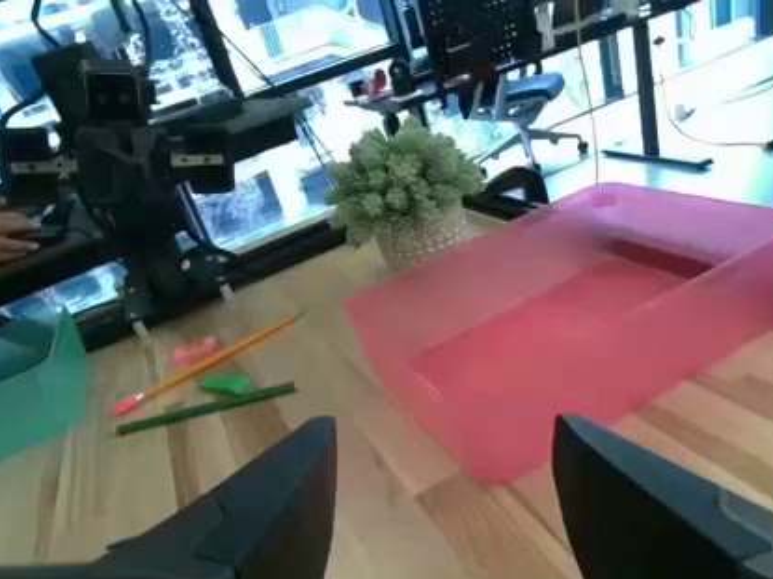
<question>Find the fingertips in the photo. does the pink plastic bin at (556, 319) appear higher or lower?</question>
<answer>Higher</answer>
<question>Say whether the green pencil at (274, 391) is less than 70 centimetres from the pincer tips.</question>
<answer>Yep</answer>
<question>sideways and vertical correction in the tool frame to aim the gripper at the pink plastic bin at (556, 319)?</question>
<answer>11.3 centimetres to the right / 9.6 centimetres down</answer>
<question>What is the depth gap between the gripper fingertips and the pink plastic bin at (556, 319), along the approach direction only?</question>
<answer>Approx. 34.9 centimetres</answer>
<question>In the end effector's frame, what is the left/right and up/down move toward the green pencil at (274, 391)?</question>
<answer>10.9 centimetres to the left / 15.8 centimetres down</answer>
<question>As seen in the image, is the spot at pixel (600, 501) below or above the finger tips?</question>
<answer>Below</answer>
